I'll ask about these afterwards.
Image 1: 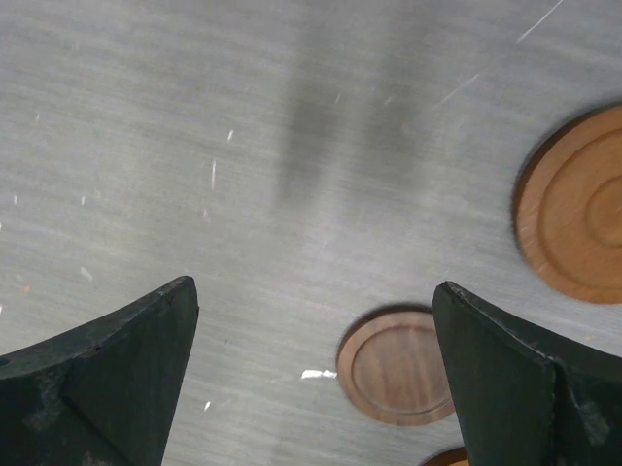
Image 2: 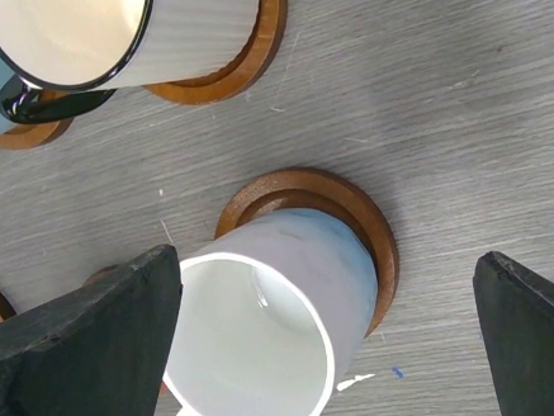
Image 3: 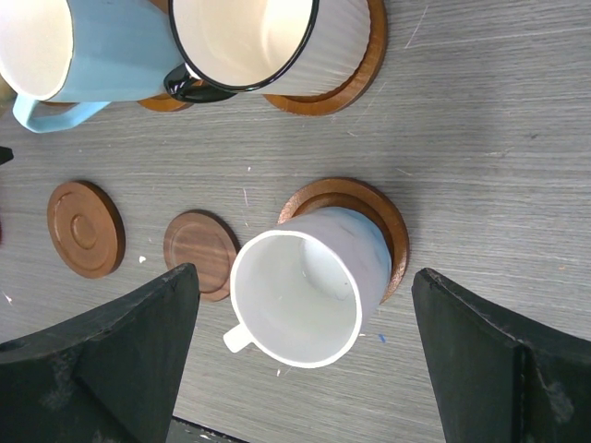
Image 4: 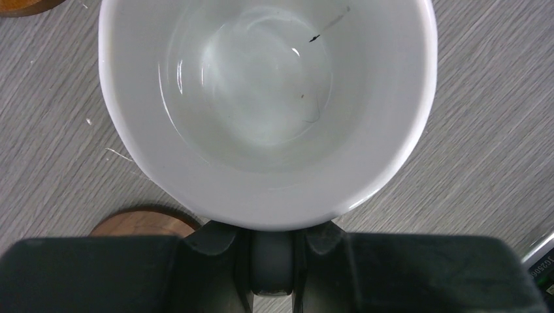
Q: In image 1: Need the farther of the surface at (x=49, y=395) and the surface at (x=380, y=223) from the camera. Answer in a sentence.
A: The surface at (x=380, y=223), it's more distant.
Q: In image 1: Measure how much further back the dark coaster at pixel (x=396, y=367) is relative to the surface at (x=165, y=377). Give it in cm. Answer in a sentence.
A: It's 14.7 cm deeper.
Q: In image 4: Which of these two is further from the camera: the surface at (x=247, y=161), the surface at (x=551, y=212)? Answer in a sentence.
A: That's the surface at (x=551, y=212).
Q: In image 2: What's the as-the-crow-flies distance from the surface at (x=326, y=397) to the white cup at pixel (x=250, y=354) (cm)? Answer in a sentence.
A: It comes to 7.3 cm.
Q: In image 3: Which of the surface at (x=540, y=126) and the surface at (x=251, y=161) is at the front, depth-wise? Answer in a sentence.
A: The surface at (x=540, y=126) sits closer.
